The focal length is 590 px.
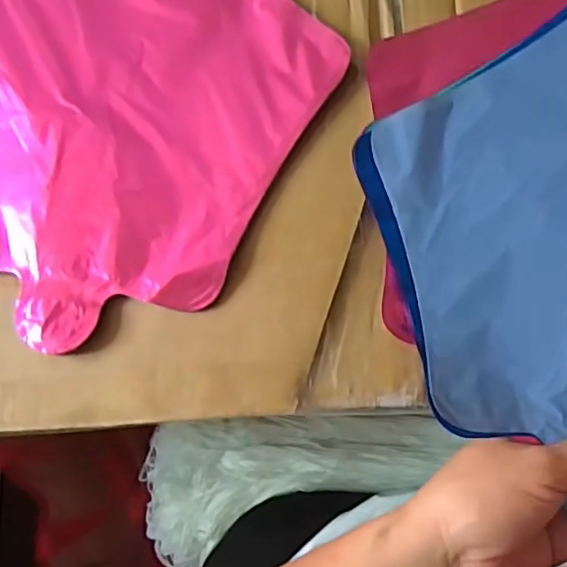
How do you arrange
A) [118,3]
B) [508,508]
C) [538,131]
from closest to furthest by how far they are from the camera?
[508,508] < [538,131] < [118,3]

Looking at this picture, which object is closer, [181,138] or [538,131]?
[538,131]

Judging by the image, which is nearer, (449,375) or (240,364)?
(449,375)

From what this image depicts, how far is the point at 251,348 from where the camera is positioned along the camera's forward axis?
0.313 metres

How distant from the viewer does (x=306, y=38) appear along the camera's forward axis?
34.9 centimetres

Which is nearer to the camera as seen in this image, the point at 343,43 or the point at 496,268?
the point at 496,268

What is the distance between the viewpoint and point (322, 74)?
0.339 meters

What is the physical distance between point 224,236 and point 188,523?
0.299m

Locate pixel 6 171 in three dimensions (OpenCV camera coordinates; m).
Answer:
(-0.147, -0.057, 0.378)

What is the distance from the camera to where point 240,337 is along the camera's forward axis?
0.316 meters

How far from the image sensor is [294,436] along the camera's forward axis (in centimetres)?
52.4

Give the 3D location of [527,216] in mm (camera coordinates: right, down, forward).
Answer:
(126, -34, 295)

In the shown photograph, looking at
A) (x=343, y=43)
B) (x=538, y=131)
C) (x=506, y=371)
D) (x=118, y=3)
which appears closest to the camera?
(x=506, y=371)

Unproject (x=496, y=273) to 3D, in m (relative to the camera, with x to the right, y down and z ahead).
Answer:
(0.109, -0.005, 0.291)

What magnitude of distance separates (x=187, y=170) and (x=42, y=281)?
0.096 meters

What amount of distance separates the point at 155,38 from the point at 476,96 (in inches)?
7.30

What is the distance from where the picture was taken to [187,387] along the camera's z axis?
316 mm

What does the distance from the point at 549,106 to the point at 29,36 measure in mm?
295

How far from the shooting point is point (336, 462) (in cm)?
48.6

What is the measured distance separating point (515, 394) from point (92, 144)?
26.3 centimetres

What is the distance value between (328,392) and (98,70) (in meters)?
0.224

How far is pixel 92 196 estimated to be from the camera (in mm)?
356

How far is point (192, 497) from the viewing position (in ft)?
1.672
